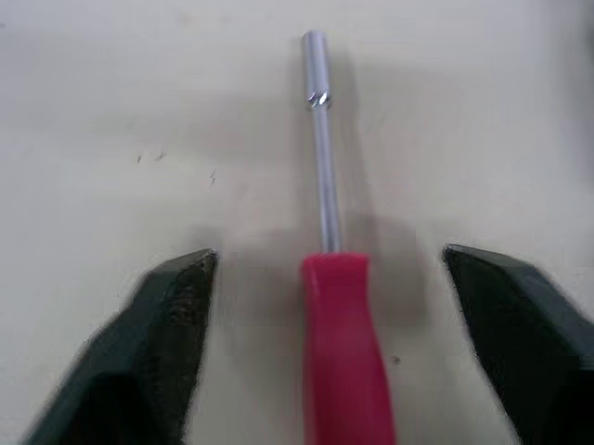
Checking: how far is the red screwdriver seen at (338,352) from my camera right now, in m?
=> 0.084
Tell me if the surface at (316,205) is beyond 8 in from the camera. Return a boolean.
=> false
